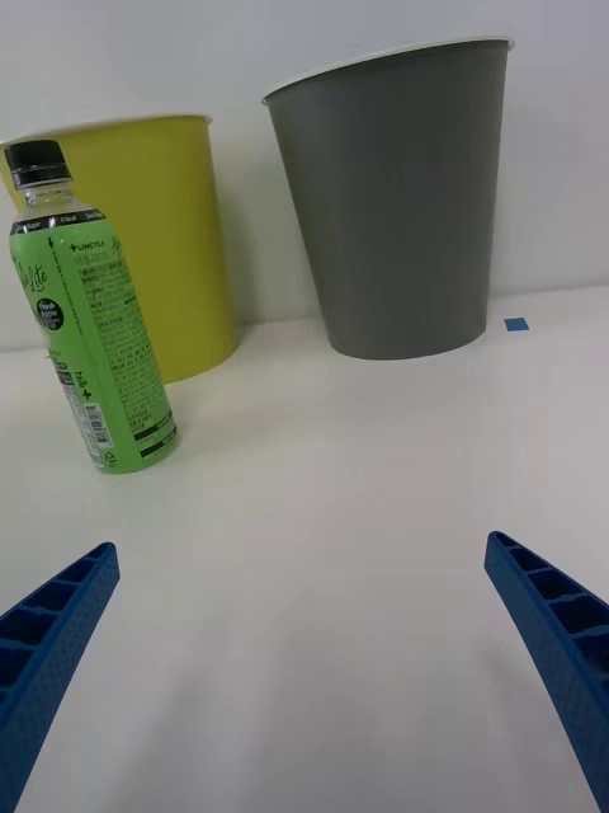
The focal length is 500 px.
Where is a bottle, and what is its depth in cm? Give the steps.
Pixel: (75, 275)
Opposite edges: (26, 142), (146, 465)
Span in pixels = sqrt((146 - 26)**2 + (465 - 142)**2) = 345 px
Physical span ~ 20.3 cm
Distance = focal length * physical span / span in pixels = 500 * 20.3 / 345 = 29.4 cm
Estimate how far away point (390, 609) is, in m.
0.206
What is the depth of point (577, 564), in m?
0.210
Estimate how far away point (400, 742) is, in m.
0.158
